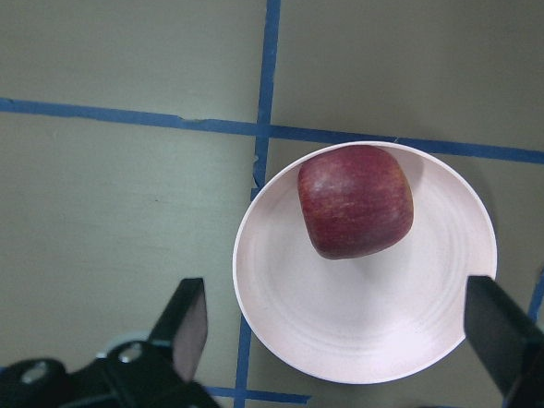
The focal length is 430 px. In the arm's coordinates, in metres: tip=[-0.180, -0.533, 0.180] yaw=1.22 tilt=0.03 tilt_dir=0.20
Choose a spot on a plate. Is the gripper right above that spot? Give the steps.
Plate: pixel (370, 319)
Where the gripper would land: (322, 209)
Gap right in the picture ≈ 0.043 m
Gap up in the picture ≈ -0.120 m
Picture right, in the arm's axes = (cos(yaw), sin(yaw)) = (cos(1.22), sin(1.22)) = (0.344, 0.939)
Picture up, in the arm's axes = (-sin(yaw), cos(yaw)) = (-0.939, 0.344)
Move = gap right · picture right + gap up · picture up = 0.043 · (0.344, 0.939) + (-0.120) · (-0.939, 0.344) = (0.127, -0.001) m
Target = tip + move = (-0.180, -0.533) + (0.127, -0.001) = (-0.053, -0.534) m
Distance to move = √(0.127² + (-0.001)²) = 0.127 m
Lined up (within 0.02 m)? 0.127 ≥ 0.02, so no
